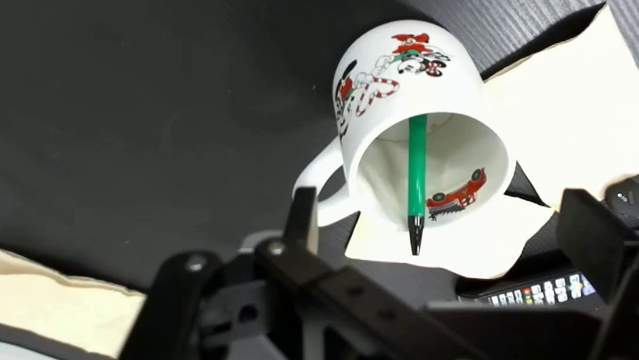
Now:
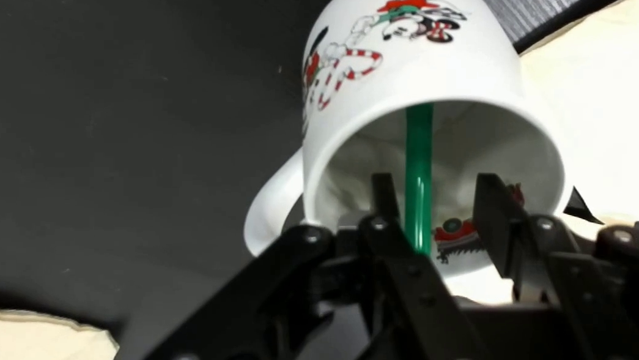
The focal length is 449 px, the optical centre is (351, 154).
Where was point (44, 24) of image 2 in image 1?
[147, 51]
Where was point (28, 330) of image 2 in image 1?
[86, 294]
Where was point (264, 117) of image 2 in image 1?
[299, 121]
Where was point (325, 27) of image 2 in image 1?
[354, 60]
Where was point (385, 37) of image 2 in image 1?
[399, 71]
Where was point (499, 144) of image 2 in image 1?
[470, 142]
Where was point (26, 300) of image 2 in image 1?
[88, 268]
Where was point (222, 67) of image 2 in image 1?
[272, 83]
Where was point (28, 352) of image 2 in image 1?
[82, 315]
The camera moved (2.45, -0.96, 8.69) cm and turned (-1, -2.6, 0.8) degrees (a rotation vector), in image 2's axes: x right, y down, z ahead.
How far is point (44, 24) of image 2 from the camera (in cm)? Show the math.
Match in image 1: (147, 51)
Lens distortion: small
With the camera's turn undone = (147, 51) rotated by (1, 2.6, -0.8) degrees = (169, 47)
Disparity in x = 169 - 44 = 125 px
Pixels from centre = 169 - 351 = -182 px
Depth = (focal length × move right - pixels from centre × move ahead) / disparity = (449 × 2.45 - (-182) × 8.69) / 125 = (1100.05 - (-1581.58)) / 125 = 2681.63 / 125 = 21.5 cm
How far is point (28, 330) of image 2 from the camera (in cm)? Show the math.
Match in image 1: (86, 294)
Lens distortion: small
With the camera's turn undone = (86, 294) rotated by (1, 2.6, -0.8) degrees = (116, 286)
Disparity in x = 116 - 28 = 88 px
Pixels from centre = 116 - 351 = -235 px
Depth = (focal length × move right - pixels from centre × move ahead) / disparity = (449 × 2.45 - (-235) × 8.69) / 88 = (1100.05 - (-2042.15)) / 88 = 3142.2 / 88 = 35.7 cm
